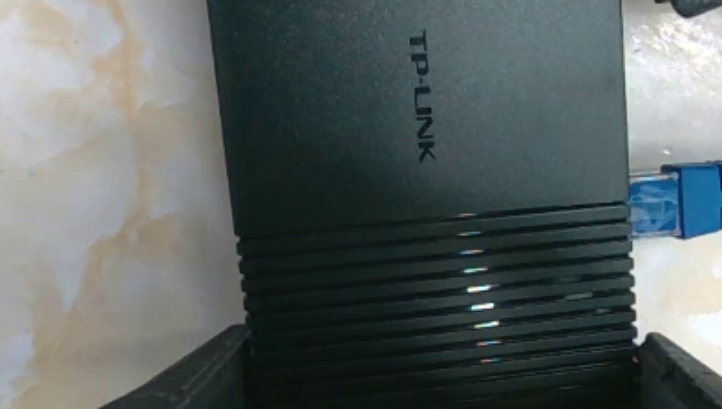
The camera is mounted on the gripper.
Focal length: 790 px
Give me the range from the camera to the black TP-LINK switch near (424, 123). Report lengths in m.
Roughly 0.125 m.

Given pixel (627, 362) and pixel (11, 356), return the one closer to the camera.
Pixel (627, 362).

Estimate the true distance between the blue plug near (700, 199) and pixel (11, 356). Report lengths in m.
Roughly 0.131 m.

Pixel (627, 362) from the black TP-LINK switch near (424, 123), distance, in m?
Roughly 0.053 m.

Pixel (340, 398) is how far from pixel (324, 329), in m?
Roughly 0.012 m.

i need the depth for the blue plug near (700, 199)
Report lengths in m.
Roughly 0.136 m.

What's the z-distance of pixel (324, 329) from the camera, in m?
Roughly 0.127 m.

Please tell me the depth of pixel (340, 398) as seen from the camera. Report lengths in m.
Roughly 0.128 m.

